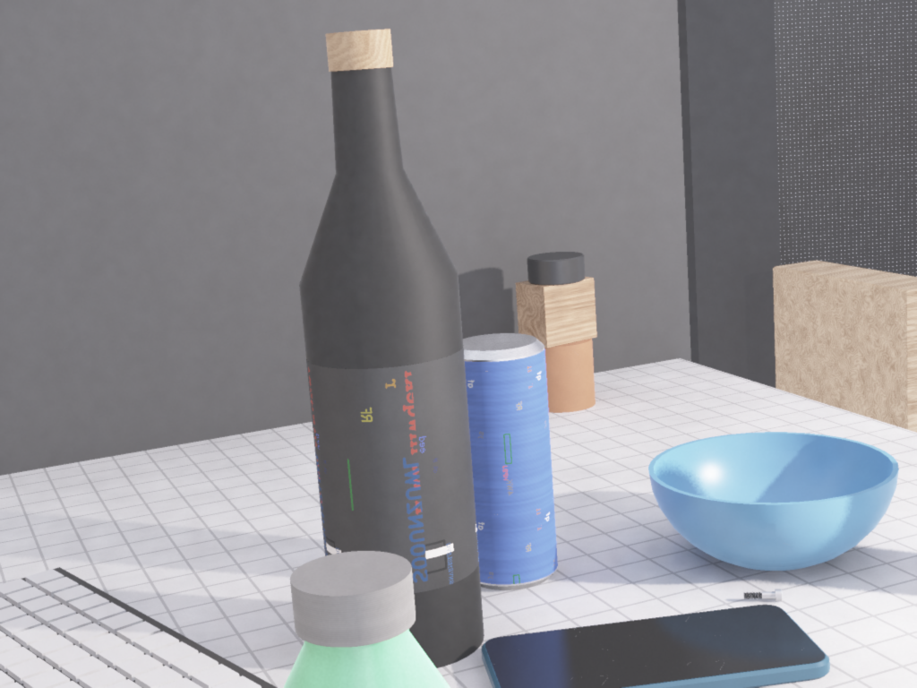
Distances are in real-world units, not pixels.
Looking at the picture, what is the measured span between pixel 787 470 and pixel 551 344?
0.309 metres

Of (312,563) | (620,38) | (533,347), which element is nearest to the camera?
(312,563)

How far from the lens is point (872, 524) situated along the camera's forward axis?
73.6cm

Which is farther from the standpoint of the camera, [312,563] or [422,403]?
[422,403]

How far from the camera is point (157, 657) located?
664 millimetres

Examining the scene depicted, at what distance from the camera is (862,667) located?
634mm

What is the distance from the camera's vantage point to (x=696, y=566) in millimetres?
771

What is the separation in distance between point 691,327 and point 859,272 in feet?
1.768

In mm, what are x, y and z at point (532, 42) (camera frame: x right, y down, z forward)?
(62, -255, 1171)

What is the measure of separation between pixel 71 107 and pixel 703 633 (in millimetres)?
633

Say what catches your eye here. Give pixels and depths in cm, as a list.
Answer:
- can (510,460): 73.7 cm
- bottle (389,363): 63.3 cm

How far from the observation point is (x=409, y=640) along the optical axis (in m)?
0.343

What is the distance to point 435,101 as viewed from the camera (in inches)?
45.09

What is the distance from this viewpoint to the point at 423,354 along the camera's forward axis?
2.091 feet

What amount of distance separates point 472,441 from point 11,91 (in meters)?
0.493

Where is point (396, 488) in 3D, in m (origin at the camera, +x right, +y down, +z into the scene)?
(-0.029, 0.067, 0.645)

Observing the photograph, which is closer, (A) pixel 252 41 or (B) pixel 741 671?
(B) pixel 741 671

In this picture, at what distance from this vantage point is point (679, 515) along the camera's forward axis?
74.7cm
